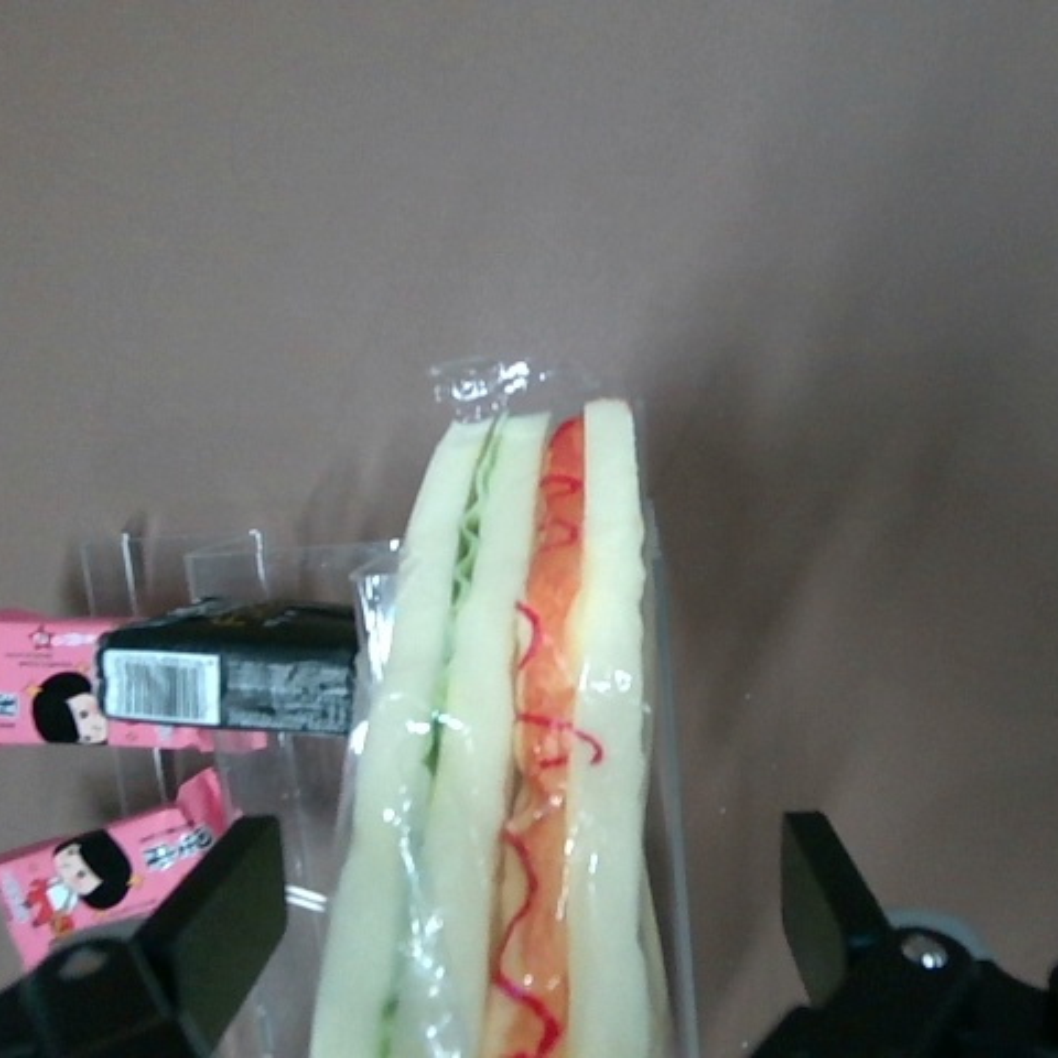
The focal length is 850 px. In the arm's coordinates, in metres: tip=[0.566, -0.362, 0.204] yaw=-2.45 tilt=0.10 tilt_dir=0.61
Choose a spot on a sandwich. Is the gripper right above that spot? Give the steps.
Sandwich: at (538, 816)
Spot straight below the gripper: (540, 821)
Offset right in the image ≈ 0.002 m
Offset up in the image ≈ 0.007 m
Image right, in the arm's axes = (cos(yaw), sin(yaw)) = (cos(-2.45), sin(-2.45)) = (-0.770, -0.638)
Image up, in the arm's axes = (-sin(yaw), cos(yaw)) = (0.638, -0.770)
Move = offset right × image right + offset up × image up = 0.002 × (-0.770, -0.638) + 0.007 × (0.638, -0.770) = (0.003, -0.007) m
Goal = tip + move = (0.566, -0.362) + (0.003, -0.007) = (0.569, -0.369) m
Distance to move = √(0.003² + (-0.007)²) = 0.008 m
Lined up (within 0.02 m)? 0.008 < 0.02, so yes
